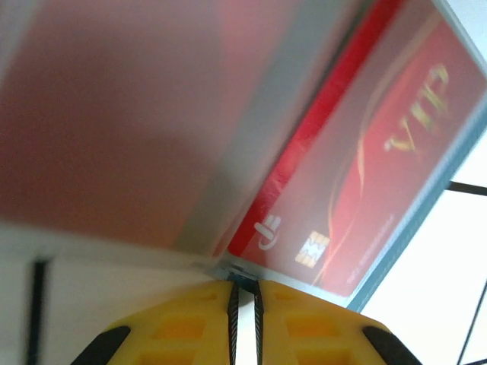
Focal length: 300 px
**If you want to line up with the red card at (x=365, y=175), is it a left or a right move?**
right

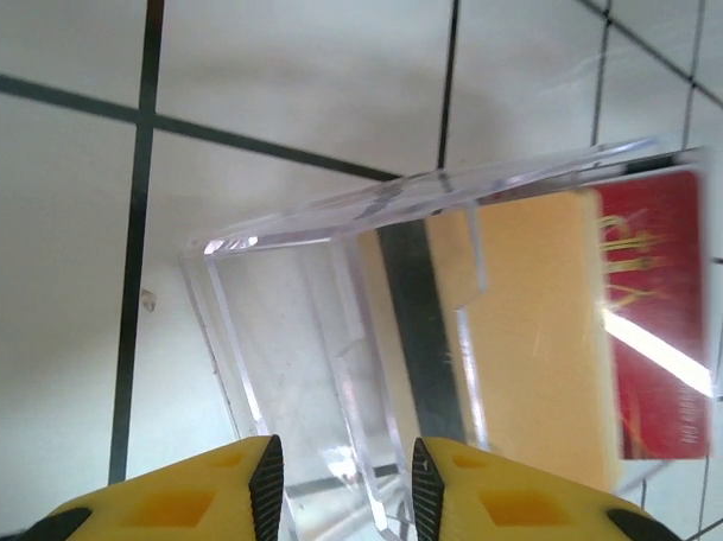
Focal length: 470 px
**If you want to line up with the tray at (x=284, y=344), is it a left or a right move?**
left

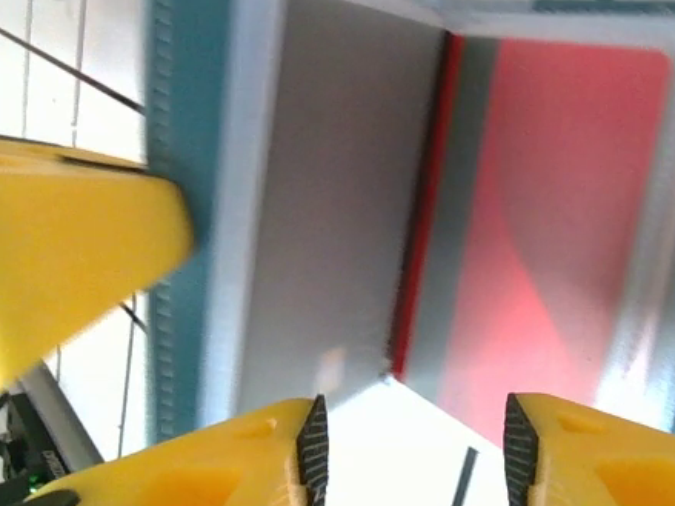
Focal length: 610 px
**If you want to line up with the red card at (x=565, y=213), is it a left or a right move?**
right

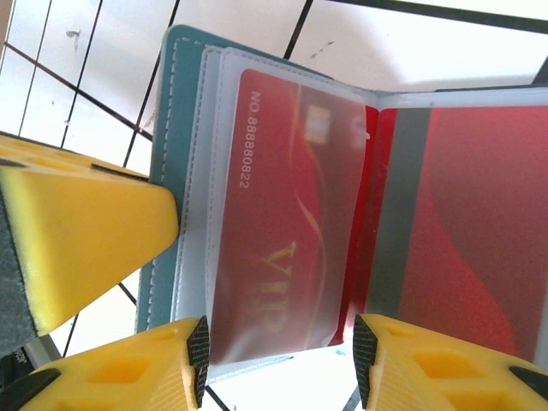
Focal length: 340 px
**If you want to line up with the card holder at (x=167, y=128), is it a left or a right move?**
left

